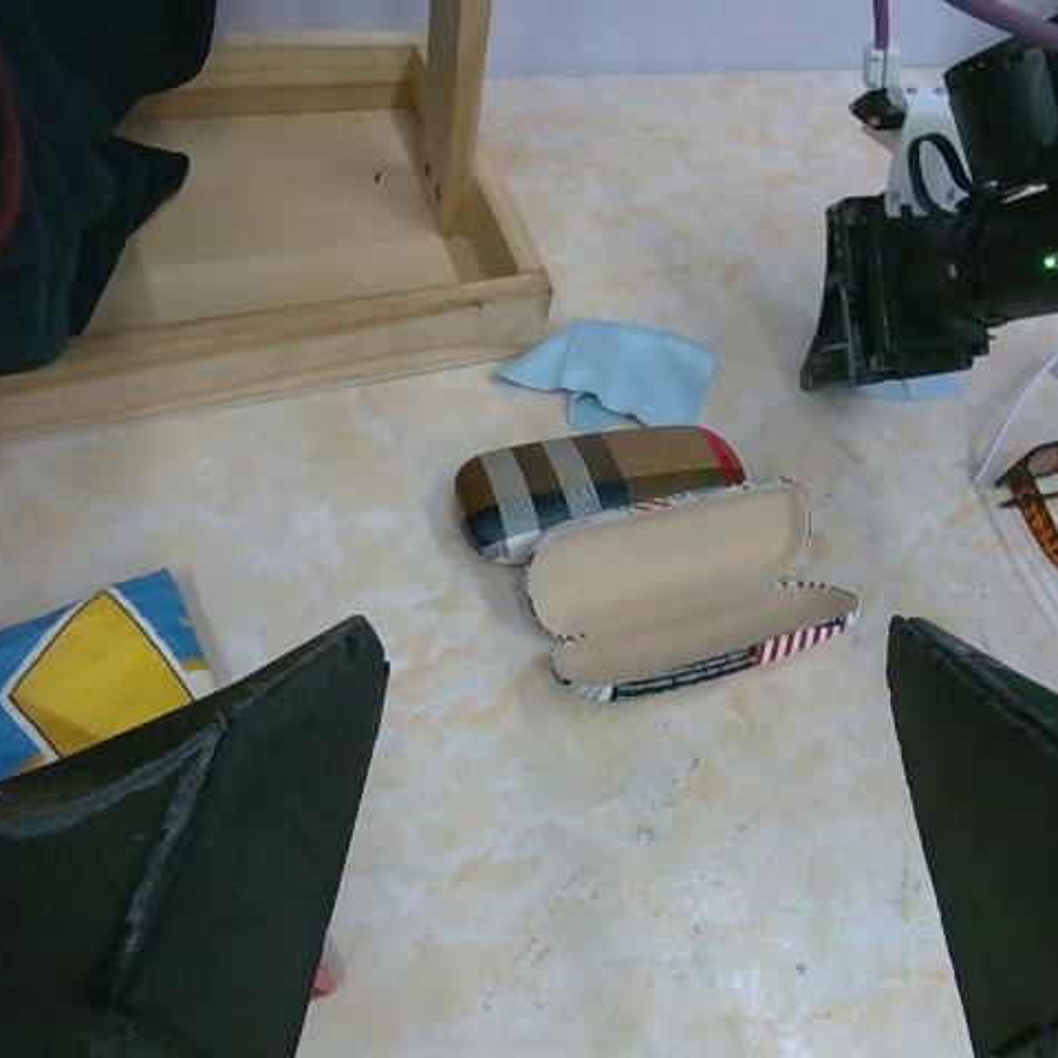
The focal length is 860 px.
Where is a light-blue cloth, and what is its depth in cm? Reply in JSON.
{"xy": [616, 369], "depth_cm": 51.5}
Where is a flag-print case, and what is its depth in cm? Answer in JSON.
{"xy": [671, 594], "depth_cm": 45.5}
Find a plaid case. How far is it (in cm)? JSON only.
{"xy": [523, 490], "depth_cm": 42.6}
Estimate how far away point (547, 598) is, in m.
0.42
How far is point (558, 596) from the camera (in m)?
0.43
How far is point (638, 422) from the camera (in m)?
0.51
